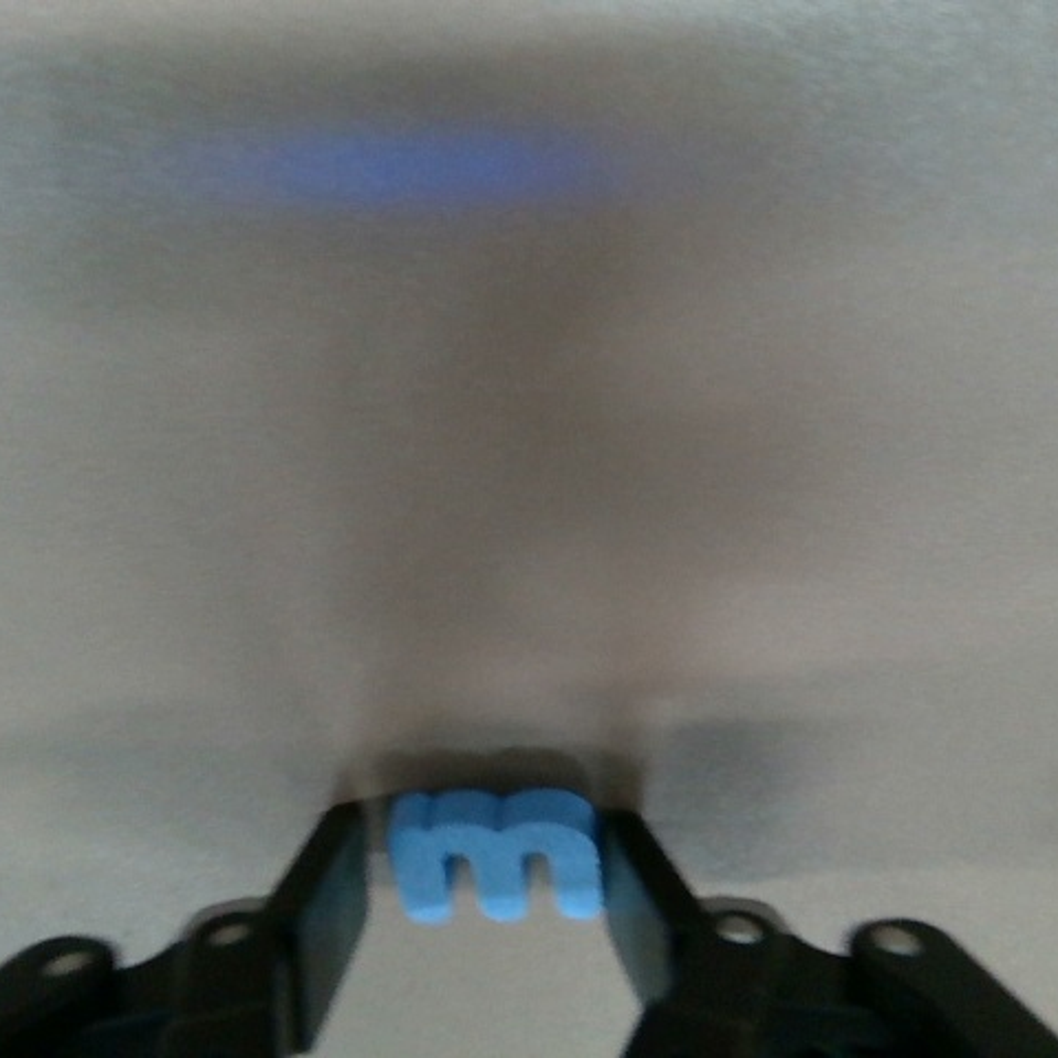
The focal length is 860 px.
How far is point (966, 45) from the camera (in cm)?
9.1
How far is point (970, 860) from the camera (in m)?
0.144
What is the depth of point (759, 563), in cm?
12.1
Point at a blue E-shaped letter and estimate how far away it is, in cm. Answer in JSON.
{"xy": [494, 858], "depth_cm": 13.6}
